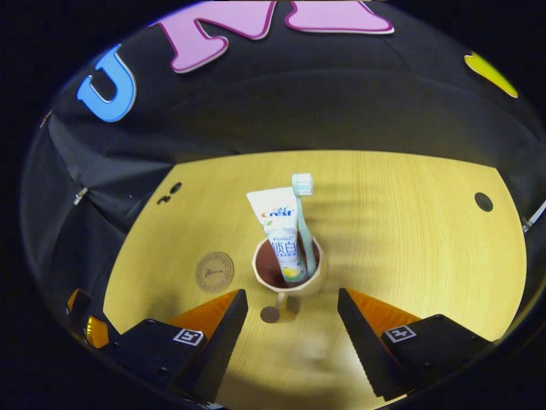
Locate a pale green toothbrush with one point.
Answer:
[306,236]

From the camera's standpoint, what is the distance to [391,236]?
0.245 metres

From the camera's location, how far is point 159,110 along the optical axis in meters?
0.335

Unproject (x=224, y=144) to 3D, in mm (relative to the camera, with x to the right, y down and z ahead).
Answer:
(-141, -193, 484)

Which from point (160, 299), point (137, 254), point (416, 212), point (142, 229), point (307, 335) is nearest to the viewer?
point (307, 335)

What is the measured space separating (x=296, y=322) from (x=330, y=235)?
0.168 metres

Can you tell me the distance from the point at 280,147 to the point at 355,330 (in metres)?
0.450

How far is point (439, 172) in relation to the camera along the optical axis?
0.887 ft

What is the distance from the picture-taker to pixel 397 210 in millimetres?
267

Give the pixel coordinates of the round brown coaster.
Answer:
(214, 271)

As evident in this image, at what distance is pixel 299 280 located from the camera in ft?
0.632

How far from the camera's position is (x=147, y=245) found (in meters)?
0.441

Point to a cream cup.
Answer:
[288,283]

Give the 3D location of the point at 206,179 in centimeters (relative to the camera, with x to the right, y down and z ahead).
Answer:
(-20.2, -8.9, 52.7)

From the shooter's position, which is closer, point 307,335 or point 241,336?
point 307,335

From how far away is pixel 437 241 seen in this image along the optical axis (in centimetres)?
20.2

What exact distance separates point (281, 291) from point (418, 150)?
42.5 centimetres

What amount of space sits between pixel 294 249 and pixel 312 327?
0.155 metres

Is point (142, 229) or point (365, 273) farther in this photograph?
point (142, 229)

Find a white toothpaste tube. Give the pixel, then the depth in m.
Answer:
[277, 224], 0.170 m

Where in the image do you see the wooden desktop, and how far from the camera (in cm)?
(408,228), 24.0 cm

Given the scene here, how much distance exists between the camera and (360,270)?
0.232m
